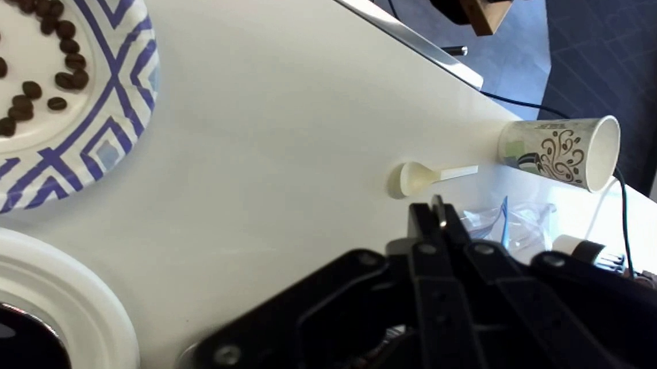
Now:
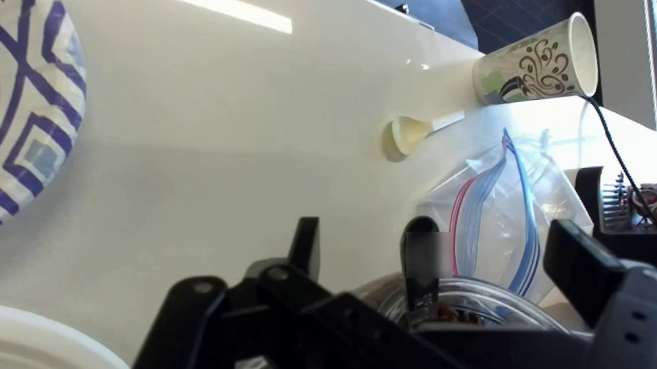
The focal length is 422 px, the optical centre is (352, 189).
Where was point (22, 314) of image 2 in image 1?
[64, 255]
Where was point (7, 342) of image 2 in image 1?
[49, 273]
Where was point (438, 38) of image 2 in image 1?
[476, 96]
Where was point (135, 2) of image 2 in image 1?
[213, 31]
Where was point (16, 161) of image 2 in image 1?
[89, 153]
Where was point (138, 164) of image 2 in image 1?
[177, 160]
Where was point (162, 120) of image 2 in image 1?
[206, 129]
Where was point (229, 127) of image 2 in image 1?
[258, 143]
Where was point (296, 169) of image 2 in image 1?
[304, 187]
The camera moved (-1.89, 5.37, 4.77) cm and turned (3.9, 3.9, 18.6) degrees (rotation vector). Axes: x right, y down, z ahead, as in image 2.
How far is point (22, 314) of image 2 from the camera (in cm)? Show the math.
Match in image 1: (64, 255)
Lens distortion: small
Corrected for the turn = (64, 255) rotated by (-3.9, -3.9, -18.6) degrees = (58, 388)
Shift in y = 388 - 314 = 74 px
Pixels from centre = 388 - 189 = 199 px
Depth = (focal length * move down - pixels from centre * move ahead) / shift = (422 * 5.37 - 199 * 4.77) / 74 = (2266.14 - 949.23) / 74 = 1316.91 / 74 = 17.8 cm
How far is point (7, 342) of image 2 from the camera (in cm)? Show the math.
Match in image 1: (49, 273)
Lens distortion: small
Corrected for the turn = (49, 273) rotated by (-3.9, -3.9, -18.6) degrees = (47, 413)
Shift in y = 413 - 342 = 71 px
Pixels from centre = 413 - 189 = 224 px
Depth = (focal length * move down - pixels from centre * move ahead) / shift = (422 * 5.37 - 224 * 4.77) / 71 = (2266.14 - 1068.48) / 71 = 1197.66 / 71 = 16.9 cm
